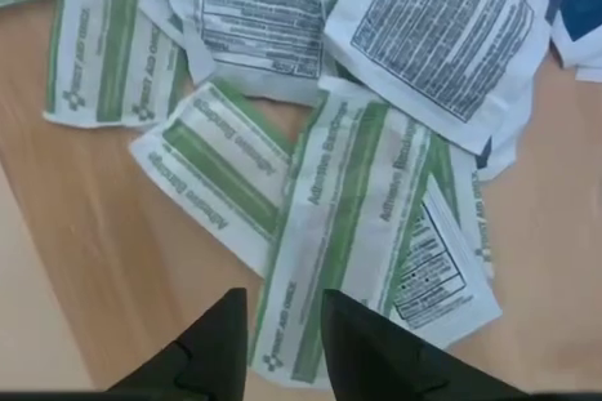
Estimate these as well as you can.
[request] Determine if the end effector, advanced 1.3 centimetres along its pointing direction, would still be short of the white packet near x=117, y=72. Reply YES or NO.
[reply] YES
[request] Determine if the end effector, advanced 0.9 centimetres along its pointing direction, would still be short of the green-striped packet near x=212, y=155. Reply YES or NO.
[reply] YES
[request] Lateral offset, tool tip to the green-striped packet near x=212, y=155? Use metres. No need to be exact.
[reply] 0.02 metres to the left to line up with the green-striped packet near x=212, y=155.
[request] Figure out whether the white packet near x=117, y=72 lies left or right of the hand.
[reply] That's left.
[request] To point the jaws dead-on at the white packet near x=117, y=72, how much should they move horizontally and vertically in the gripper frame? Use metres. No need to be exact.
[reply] The alignment correction needed for the white packet near x=117, y=72 in the gripper frame is 0.05 metres to the left and 0.06 metres up.
